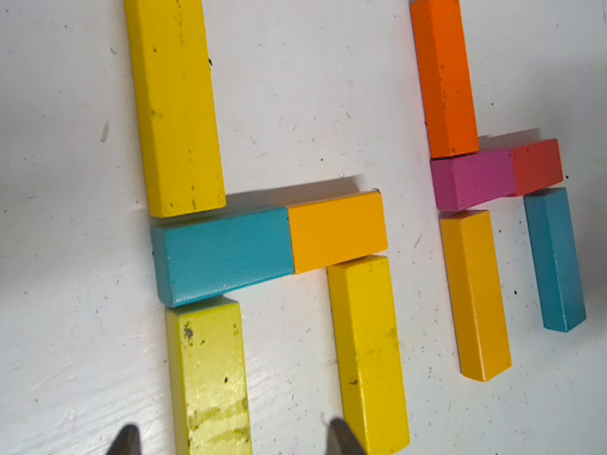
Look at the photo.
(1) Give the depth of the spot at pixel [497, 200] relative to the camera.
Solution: About 34 centimeters from the camera.
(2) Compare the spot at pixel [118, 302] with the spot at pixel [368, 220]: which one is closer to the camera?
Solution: the spot at pixel [118, 302]
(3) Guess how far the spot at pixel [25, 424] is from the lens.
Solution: Roughly 16 centimeters from the viewpoint.
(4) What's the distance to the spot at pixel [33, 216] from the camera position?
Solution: The camera is 16 centimeters from the spot at pixel [33, 216].
